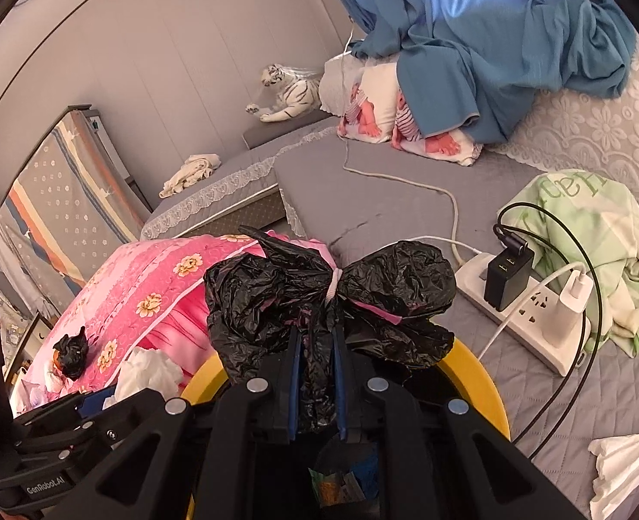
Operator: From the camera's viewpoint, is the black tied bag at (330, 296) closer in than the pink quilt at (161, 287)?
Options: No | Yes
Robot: Yes
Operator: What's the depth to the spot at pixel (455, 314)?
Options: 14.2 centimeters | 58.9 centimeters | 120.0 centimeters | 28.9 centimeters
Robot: 28.9 centimeters
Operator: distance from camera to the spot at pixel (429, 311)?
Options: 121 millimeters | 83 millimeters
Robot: 121 millimeters
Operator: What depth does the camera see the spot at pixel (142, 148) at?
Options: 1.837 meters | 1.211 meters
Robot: 1.837 meters
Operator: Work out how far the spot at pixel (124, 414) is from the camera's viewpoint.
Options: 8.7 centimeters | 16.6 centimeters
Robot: 8.7 centimeters
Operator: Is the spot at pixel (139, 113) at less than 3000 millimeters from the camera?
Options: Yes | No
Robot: Yes
